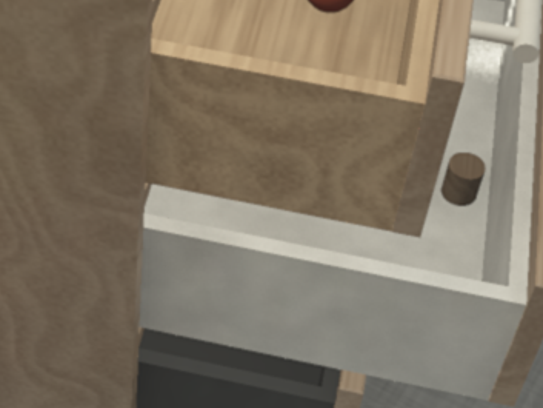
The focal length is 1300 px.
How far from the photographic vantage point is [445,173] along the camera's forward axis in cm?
72.3

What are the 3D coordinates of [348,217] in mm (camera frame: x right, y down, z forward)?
(32, 6, 553)

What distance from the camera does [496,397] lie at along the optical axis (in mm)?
624

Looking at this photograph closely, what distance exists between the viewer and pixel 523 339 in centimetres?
58.9

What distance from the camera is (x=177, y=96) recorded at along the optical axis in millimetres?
518

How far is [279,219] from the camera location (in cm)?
68.9

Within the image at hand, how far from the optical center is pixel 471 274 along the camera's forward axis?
677mm

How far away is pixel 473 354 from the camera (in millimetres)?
606

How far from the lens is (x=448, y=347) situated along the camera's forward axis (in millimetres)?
606

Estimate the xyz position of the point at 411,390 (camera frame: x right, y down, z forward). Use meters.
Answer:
(0.081, 0.108, 0.769)

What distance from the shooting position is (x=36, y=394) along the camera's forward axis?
66.6 cm
